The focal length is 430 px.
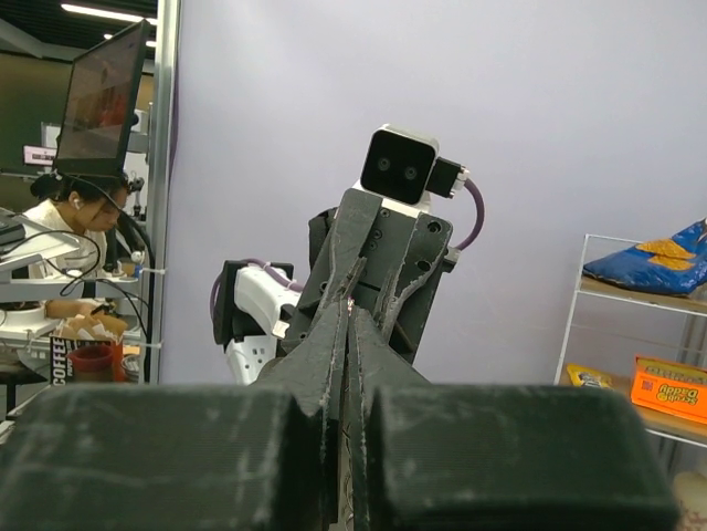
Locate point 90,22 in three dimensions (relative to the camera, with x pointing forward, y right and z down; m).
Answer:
(3.601, -2.232, -2.037)

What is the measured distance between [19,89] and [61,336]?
441.6 cm

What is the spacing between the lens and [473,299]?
0.793 m

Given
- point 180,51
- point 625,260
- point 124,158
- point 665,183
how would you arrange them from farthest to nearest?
point 665,183 → point 180,51 → point 625,260 → point 124,158

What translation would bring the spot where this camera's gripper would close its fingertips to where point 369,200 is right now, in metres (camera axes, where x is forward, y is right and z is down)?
(0.100, 0.011, -0.055)

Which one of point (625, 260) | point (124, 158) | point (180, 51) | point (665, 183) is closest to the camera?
point (124, 158)

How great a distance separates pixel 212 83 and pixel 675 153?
0.803 m

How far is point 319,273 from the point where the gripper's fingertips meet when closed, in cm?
9.1

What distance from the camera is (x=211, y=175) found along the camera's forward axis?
721 mm

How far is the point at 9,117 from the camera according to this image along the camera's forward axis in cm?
404.7

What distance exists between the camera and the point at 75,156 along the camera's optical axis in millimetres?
681

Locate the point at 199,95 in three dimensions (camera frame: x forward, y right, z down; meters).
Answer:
(0.704, -0.255, -0.277)

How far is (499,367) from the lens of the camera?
0.821 metres

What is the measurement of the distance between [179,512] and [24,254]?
608mm

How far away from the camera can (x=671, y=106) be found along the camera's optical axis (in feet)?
2.418

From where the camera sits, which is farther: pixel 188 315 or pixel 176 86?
pixel 188 315

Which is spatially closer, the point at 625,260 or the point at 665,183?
the point at 625,260

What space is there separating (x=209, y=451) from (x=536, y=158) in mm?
810

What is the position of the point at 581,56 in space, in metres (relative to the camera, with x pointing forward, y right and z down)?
(0.719, 0.380, -0.349)

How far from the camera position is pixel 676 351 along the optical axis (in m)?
0.792

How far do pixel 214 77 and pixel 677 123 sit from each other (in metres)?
0.792

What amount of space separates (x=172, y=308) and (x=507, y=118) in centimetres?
66.4

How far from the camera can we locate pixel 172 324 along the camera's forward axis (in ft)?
2.495

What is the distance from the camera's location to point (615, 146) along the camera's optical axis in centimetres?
74.7

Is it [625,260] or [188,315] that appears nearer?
[625,260]

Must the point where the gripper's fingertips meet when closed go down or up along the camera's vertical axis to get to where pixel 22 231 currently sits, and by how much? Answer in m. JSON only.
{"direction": "up", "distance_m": 0.062}

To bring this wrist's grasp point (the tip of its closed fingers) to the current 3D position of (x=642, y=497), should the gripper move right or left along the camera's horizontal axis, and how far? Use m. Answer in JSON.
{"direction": "right", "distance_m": 0.023}
